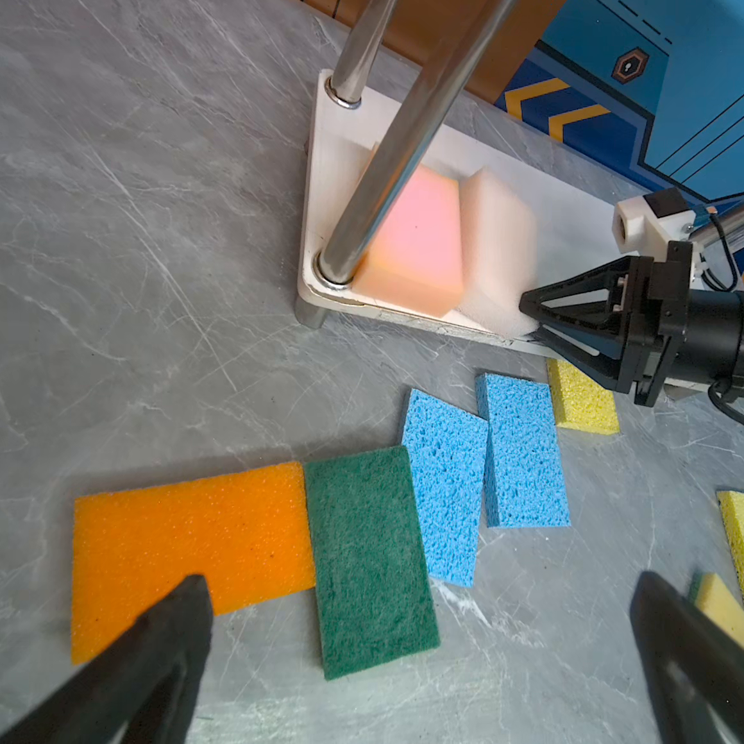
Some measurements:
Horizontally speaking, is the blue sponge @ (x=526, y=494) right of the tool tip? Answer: Yes.
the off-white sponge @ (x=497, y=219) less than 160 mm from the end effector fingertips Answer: No.
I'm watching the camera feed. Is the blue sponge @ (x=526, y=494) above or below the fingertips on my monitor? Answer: Above.
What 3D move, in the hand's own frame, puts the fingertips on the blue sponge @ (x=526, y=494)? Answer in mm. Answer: right by 89, then down by 171, then forward by 208
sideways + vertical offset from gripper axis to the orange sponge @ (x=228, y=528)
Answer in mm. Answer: left by 108, then down by 105
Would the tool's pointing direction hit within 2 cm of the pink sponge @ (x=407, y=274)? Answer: Yes.
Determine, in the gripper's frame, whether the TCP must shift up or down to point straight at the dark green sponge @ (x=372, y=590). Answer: down
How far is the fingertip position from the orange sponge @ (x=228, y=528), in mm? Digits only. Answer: 190
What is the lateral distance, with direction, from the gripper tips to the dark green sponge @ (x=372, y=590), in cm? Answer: left by 2.9
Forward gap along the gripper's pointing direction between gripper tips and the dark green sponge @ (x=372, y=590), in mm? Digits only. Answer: 114
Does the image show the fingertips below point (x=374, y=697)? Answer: No.
